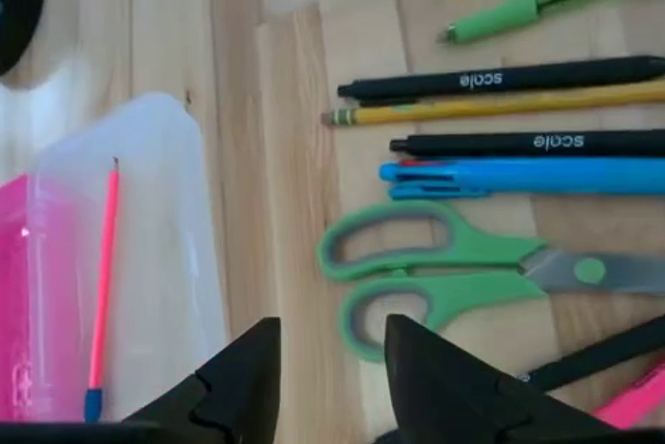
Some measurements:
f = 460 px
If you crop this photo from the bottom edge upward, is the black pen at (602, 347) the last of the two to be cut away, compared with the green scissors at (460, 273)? no
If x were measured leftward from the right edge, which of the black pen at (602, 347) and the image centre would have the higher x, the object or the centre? the centre
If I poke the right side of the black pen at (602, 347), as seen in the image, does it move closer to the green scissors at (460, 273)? yes
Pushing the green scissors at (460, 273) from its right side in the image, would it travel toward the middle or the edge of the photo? the middle
